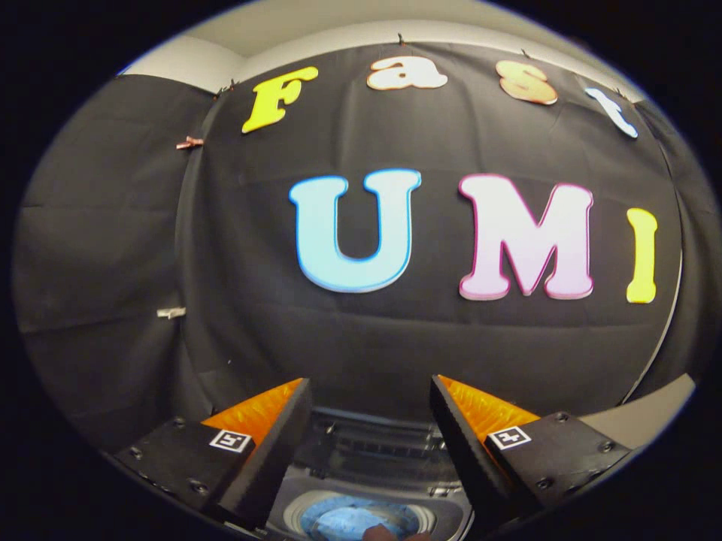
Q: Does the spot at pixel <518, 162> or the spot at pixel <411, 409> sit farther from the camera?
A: spot at pixel <411, 409>
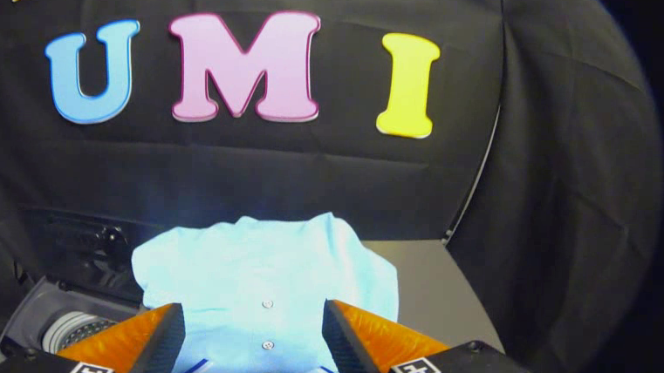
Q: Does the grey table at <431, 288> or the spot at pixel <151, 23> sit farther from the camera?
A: spot at pixel <151, 23>
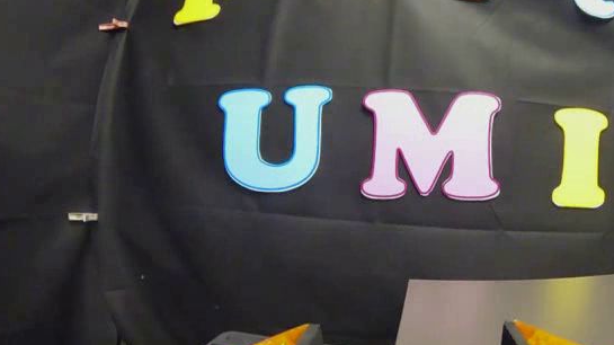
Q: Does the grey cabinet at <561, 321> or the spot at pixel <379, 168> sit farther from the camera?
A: spot at pixel <379, 168>
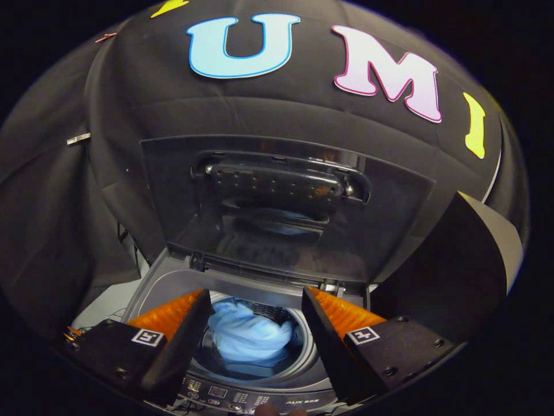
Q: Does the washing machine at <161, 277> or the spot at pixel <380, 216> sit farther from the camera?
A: washing machine at <161, 277>
